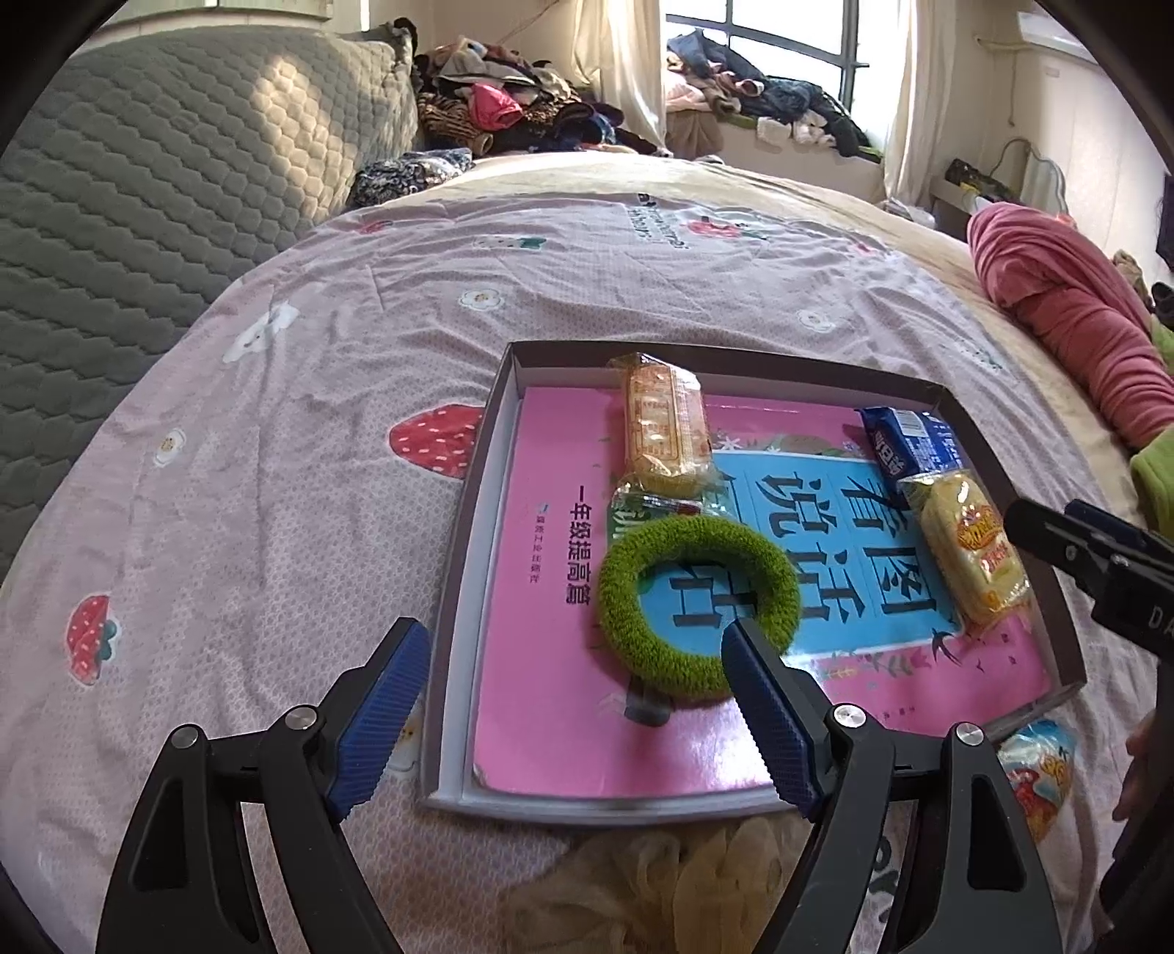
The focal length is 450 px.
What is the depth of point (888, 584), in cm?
17.8
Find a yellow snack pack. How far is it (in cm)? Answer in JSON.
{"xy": [666, 435], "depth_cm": 19.9}
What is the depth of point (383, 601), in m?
0.18
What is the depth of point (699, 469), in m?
0.19
